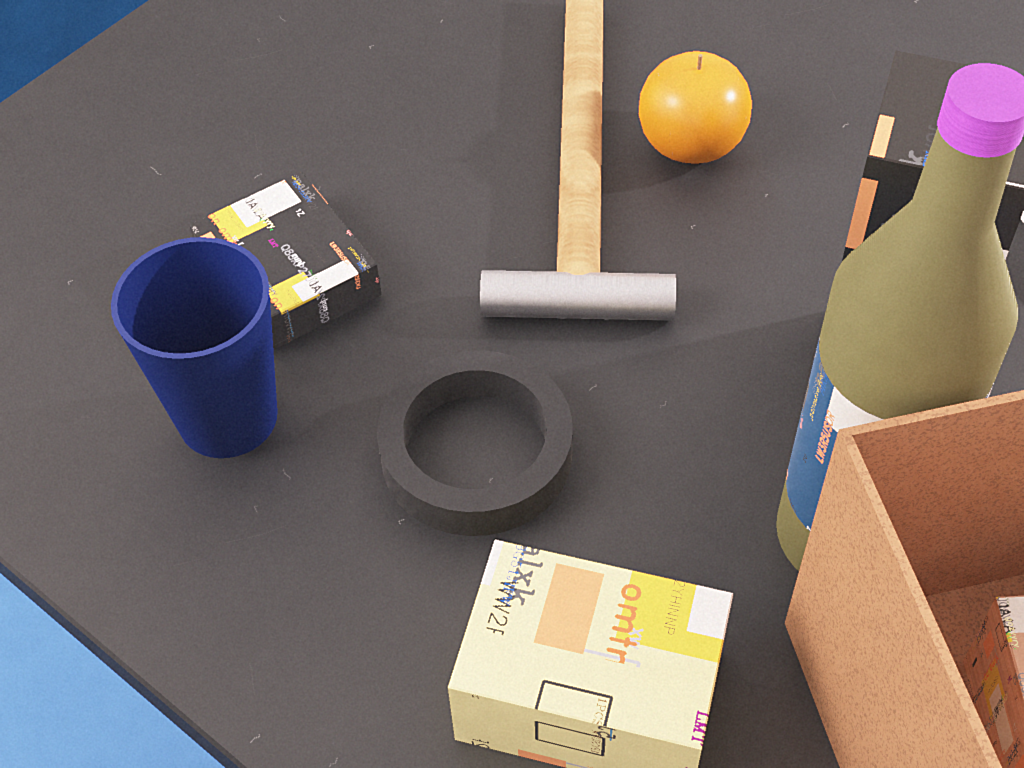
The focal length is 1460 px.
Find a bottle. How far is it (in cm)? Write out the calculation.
Location: (917, 295)
Opposite edges: (828, 300), (1009, 344)
Span in pixels = √((1009 − 828)² + (344 − 300)²) = 186 px
True span ≈ 7.4 cm
Depth = focal length × true span / span in pixels = 1460 × 7.4 / 186 = 58.1 cm
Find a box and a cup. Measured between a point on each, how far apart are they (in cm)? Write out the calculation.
Box: pixel (587, 663), depth ≈ 65.2 cm
Cup: pixel (197, 316), depth ≈ 78.2 cm
Offset across the image ≈ 25.8 cm
Depth offset = 78.2 − 65.2 = 13.0 cm
Straight-line distance = √(offset across the image² + depth offset²) = √(25.8² + 13.0²) = 28.9 cm
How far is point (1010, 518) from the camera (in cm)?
68.2
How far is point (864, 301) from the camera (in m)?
0.589
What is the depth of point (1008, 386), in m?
0.809
